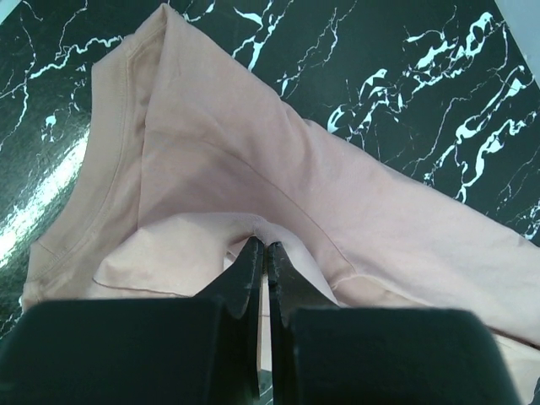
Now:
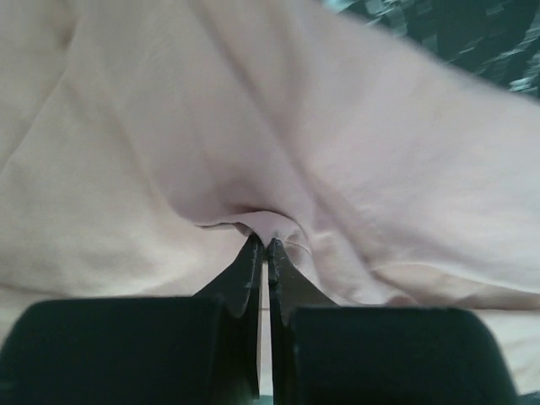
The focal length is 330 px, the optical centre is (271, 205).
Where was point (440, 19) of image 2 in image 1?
[381, 141]
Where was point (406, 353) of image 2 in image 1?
on the gripper
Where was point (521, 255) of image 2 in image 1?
[432, 282]
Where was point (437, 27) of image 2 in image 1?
[380, 144]
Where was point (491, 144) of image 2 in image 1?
[411, 210]
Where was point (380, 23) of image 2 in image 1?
[350, 140]
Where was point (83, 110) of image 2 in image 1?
[192, 169]
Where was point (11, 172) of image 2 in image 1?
[145, 198]
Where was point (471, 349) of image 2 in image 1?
on the gripper
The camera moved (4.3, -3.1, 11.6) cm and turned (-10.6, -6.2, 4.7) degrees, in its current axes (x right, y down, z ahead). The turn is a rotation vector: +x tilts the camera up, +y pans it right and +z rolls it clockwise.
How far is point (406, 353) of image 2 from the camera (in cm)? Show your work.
Same point in image 1: it moves with the camera, so can't triangulate
Depth ≈ 3.1 cm
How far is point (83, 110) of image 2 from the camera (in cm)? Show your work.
Same point in image 1: (192, 169)
Lens distortion: small
Without the rotation = (192, 169) rotated by (10.6, 6.2, -4.7) degrees = (222, 112)
Shift in x = 222 - 83 = 139 px
Pixels from centre = 222 - 271 = -49 px
Depth = (focal length · move right - pixels from centre · move ahead) / shift = (330 · 4.3 - (-49) · 11.6) / 139 = (1419 - (-568.4)) / 139 = 1987.4 / 139 = 14.3 cm
